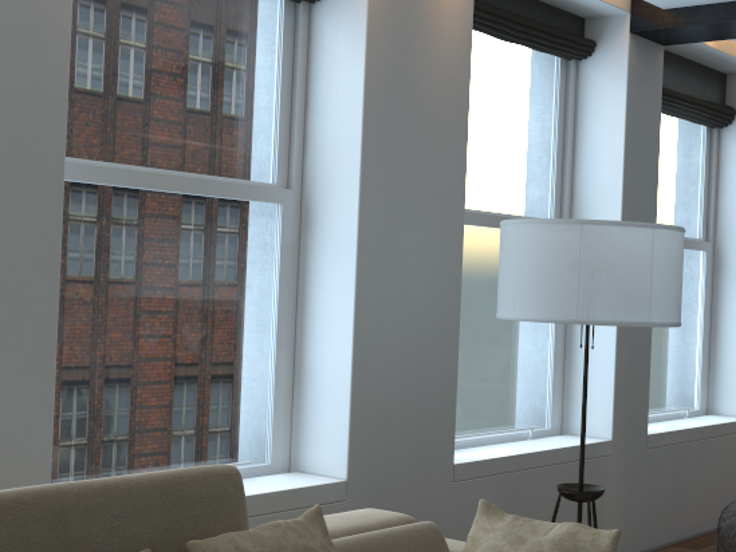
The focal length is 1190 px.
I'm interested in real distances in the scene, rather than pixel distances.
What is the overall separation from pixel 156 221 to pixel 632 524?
11.3 ft

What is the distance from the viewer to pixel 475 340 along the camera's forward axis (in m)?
5.96

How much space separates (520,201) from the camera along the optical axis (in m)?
6.28

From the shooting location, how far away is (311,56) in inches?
197

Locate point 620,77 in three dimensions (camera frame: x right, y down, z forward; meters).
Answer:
(1.37, -1.09, 6.39)

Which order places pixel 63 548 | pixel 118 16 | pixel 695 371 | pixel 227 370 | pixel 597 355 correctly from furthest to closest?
pixel 695 371 > pixel 597 355 > pixel 227 370 > pixel 118 16 > pixel 63 548

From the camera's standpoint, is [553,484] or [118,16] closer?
[118,16]

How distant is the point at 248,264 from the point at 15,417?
1350mm

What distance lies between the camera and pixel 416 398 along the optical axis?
16.7 ft

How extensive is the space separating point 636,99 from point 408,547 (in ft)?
11.5

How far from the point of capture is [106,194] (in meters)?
4.32

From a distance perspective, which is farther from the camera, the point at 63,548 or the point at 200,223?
the point at 200,223

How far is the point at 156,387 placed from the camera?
4508 mm

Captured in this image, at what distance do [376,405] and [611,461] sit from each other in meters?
1.98

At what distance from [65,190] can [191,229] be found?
56 centimetres

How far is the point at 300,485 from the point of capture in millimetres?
4646

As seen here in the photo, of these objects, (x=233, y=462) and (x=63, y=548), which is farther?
(x=233, y=462)

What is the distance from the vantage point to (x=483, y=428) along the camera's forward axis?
603 cm

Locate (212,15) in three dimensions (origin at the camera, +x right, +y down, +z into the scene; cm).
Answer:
(-60, -101, 470)

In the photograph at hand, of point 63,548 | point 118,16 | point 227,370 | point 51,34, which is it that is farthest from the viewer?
point 227,370

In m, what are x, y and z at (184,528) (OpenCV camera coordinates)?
(-0.48, 0.67, 3.21)

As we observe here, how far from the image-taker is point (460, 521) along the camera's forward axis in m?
5.36

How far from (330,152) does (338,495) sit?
1.39 metres
